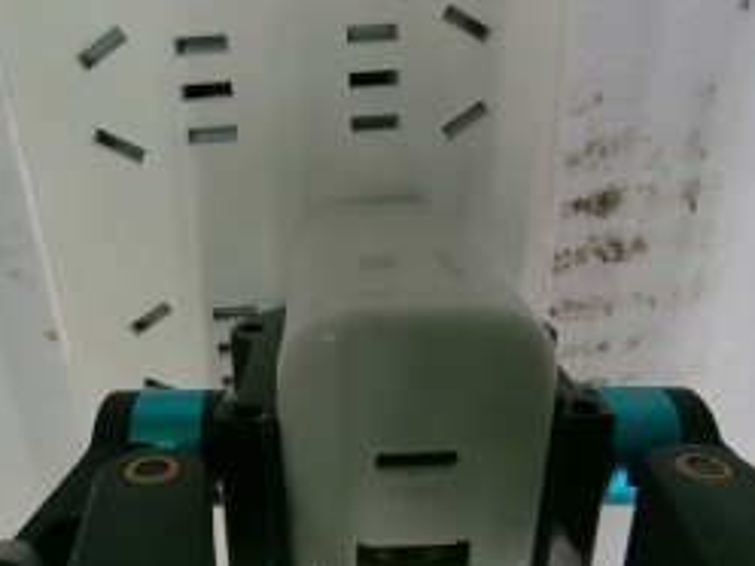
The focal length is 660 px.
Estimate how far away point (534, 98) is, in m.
0.103
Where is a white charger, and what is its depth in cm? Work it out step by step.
Position in the image: (415, 357)
Opposite edges: (284, 436), (546, 436)
Apparent size = 546 - 284 = 262 px
True size ~ 3.0 cm
Distance = focal length * true size / apparent size = 660 * 3.0 / 262 = 7.6 cm
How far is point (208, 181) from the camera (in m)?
0.104
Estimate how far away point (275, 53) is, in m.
0.097
